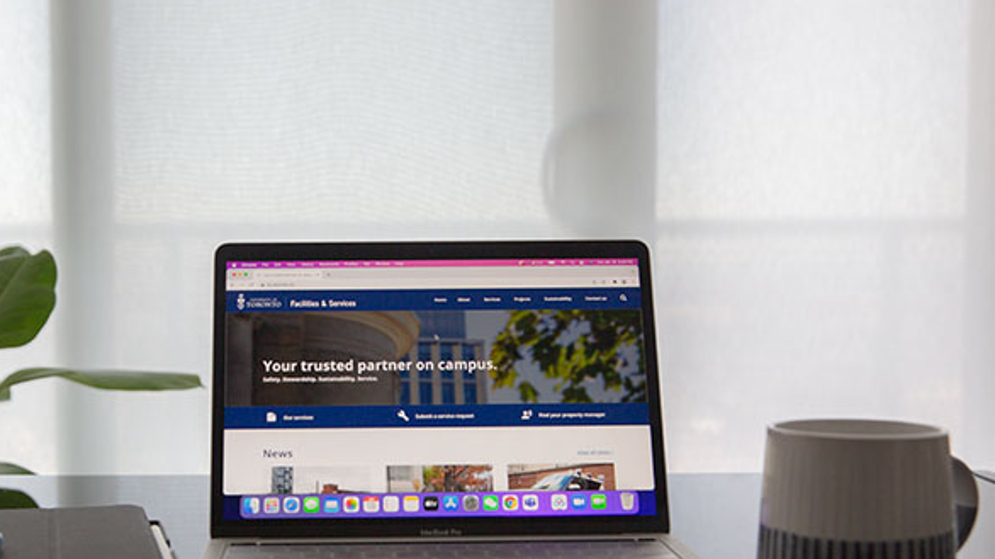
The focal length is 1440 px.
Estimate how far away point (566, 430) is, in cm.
94.7
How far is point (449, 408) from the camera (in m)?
0.951
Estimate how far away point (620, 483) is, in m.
0.930
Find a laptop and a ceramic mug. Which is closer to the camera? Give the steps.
Laptop: pixel (440, 446), depth ≈ 94.2 cm
Ceramic mug: pixel (861, 524), depth ≈ 73.0 cm
Comparison: 73.0 < 94.2
Answer: ceramic mug
